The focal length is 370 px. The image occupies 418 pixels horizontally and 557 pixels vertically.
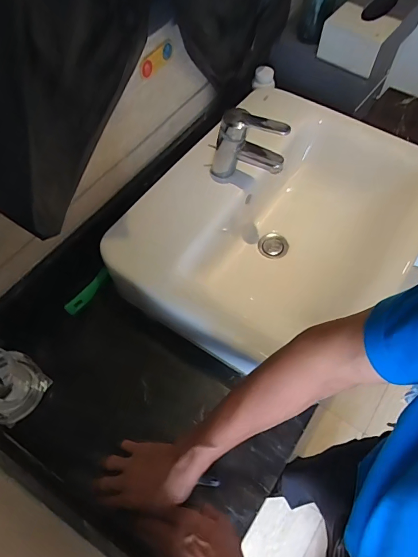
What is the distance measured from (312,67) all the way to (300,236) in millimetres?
359

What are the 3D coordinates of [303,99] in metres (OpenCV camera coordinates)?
(0.193, -0.360, 0.784)

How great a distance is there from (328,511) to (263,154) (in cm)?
59.2

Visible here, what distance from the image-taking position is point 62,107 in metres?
0.431

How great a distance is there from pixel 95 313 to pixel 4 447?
9.71 inches

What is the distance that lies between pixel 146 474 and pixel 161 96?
581mm

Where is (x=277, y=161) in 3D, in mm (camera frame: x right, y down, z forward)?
(112, -190, 628)

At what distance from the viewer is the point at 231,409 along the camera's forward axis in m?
0.416

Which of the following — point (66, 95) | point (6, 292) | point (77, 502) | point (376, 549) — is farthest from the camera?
point (6, 292)

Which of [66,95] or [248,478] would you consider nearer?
[66,95]

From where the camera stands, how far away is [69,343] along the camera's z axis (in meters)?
0.628

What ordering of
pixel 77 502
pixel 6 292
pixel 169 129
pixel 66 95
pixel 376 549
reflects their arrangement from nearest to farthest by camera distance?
pixel 376 549
pixel 66 95
pixel 77 502
pixel 6 292
pixel 169 129

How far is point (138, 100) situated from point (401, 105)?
2.179ft

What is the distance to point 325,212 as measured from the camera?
0.737 meters

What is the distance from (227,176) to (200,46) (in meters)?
0.193

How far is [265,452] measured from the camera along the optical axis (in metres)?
0.537

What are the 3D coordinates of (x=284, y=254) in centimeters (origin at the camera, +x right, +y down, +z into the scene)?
(15.3, -4.6, 75.9)

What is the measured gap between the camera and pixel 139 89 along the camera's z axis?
59.9cm

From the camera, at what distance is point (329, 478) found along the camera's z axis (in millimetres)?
593

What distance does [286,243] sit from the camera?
778 millimetres

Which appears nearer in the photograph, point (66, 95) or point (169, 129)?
point (66, 95)

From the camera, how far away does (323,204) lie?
0.737 meters

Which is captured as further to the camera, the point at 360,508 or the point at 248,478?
the point at 248,478
